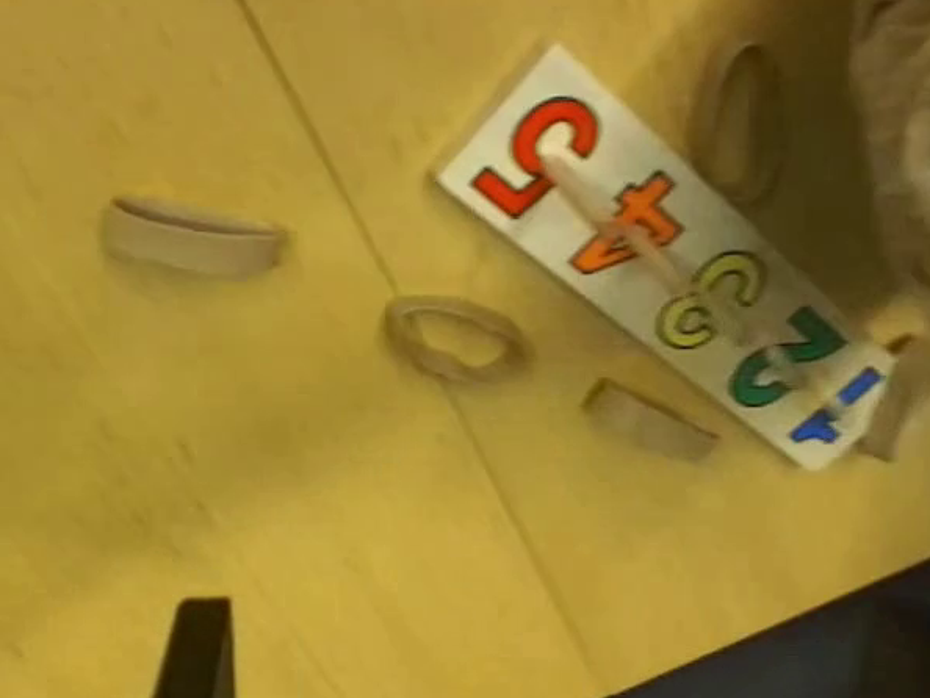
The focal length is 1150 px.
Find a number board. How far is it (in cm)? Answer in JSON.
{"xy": [559, 115], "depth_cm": 35.8}
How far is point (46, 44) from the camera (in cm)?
32.6
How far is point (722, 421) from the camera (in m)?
0.453
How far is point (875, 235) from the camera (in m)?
0.410
